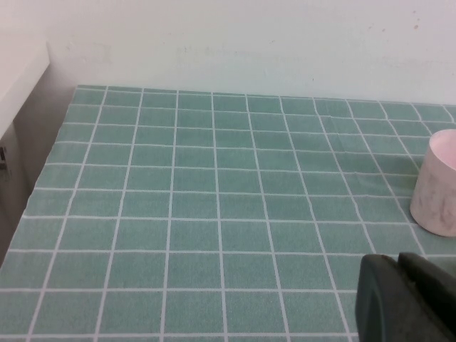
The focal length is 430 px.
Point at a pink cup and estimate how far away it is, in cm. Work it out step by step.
Pixel: (438, 187)
Edges: (432, 135), (432, 232)
Size in the image = 232 - 135 = 97 px
Real size ~ 10.1 cm
Depth = focal length * real size / size in the image = 430 * 10.1 / 97 = 44.8 cm
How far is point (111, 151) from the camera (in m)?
0.51
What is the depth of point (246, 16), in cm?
58.5
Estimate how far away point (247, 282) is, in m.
0.38
